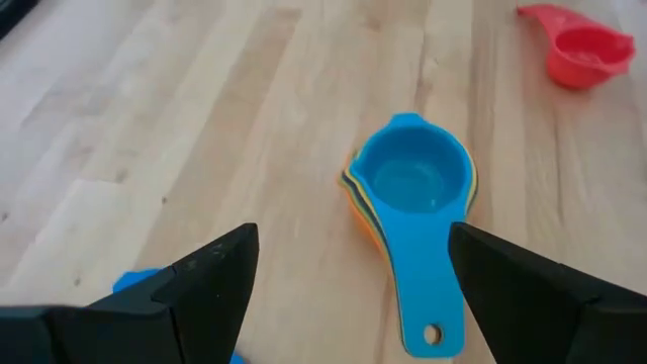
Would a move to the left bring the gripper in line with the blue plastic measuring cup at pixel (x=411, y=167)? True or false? False
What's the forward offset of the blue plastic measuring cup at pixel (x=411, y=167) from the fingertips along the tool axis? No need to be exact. In the gripper's forward direction, the gap from the tips to the blue plastic measuring cup at pixel (x=411, y=167) measures 4 in.
